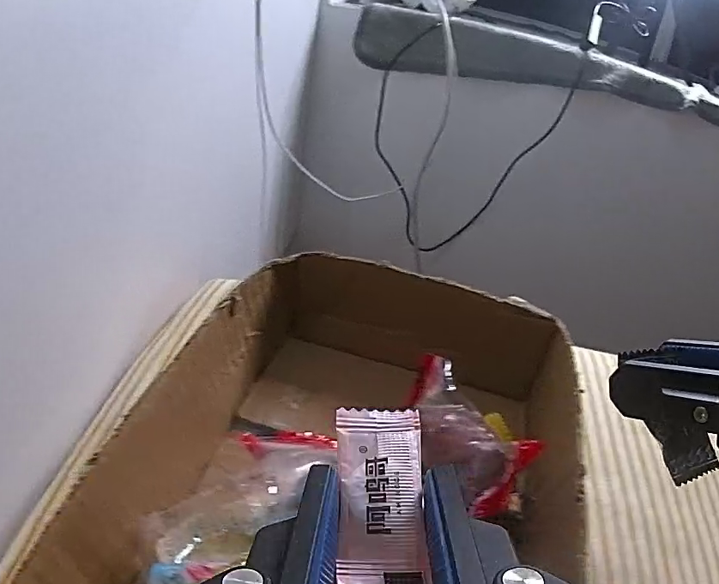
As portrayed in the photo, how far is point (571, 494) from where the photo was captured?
184 mm

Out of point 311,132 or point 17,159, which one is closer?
point 17,159

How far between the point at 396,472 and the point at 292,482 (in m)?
0.05

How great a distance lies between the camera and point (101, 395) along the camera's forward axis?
0.907 ft

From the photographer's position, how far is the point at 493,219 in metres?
0.67

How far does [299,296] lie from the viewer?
1.035 feet

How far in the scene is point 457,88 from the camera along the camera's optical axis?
1.944ft

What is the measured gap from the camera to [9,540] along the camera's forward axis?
7.35 inches

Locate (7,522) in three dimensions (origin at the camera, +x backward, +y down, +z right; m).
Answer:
(-0.187, 0.101, -0.165)

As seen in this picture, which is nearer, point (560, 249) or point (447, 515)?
point (447, 515)

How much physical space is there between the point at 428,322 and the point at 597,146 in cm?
44.0

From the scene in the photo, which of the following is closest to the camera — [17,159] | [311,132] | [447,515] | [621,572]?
[447,515]

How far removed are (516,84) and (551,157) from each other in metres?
0.10

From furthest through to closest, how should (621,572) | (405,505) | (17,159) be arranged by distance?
(621,572), (17,159), (405,505)

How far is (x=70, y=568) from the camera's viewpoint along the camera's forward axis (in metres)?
0.14

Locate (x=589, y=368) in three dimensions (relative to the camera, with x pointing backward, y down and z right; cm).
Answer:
(-34.0, 5.1, 15.9)

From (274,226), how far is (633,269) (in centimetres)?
48.6

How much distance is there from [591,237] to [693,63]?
92.7 cm

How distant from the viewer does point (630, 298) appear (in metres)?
0.69

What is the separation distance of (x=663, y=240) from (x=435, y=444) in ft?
1.96

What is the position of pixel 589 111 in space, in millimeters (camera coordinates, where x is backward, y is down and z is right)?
(-578, -228, 277)

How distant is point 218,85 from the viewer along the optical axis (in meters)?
0.36

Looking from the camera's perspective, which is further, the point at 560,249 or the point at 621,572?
the point at 560,249
